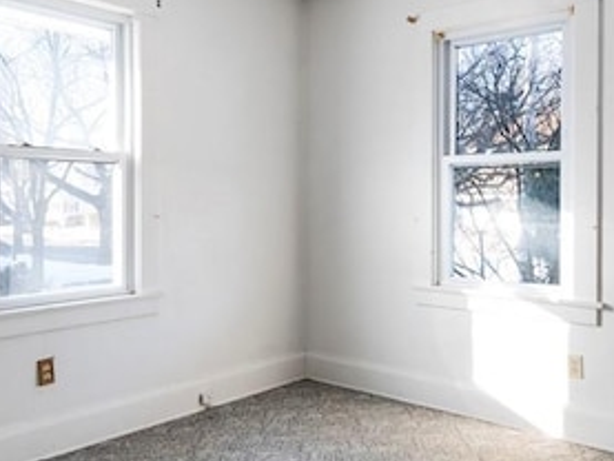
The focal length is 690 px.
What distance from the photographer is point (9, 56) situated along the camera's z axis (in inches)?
121

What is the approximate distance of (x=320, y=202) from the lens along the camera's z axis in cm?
445

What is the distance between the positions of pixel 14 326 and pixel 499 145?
102 inches

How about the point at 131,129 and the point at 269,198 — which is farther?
the point at 269,198

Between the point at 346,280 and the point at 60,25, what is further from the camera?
the point at 346,280

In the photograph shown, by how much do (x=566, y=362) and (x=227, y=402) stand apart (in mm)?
1873

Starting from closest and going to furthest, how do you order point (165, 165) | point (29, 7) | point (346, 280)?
1. point (29, 7)
2. point (165, 165)
3. point (346, 280)

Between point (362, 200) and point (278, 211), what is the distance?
0.55 m

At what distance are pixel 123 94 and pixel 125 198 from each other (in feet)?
1.77

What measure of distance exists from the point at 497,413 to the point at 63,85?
2775 millimetres

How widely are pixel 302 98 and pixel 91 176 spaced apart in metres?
1.62

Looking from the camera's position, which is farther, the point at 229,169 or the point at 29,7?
the point at 229,169

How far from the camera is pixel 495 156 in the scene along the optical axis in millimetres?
3722

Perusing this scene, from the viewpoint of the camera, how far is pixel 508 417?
3615mm

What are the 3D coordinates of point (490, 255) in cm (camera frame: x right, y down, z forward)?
(101, 14, 379)

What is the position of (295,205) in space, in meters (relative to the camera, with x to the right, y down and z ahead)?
(-0.07, -0.17, 4.49)

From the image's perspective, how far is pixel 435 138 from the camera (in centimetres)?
390

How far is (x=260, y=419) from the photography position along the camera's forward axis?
368 cm

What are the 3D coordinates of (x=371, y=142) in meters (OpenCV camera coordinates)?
(0.39, -0.53, 4.17)

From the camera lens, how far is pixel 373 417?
147 inches

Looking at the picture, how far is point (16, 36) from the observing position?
3.08 m

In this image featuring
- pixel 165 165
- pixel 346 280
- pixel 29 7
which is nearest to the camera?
pixel 29 7

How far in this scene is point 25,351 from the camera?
3.08 metres
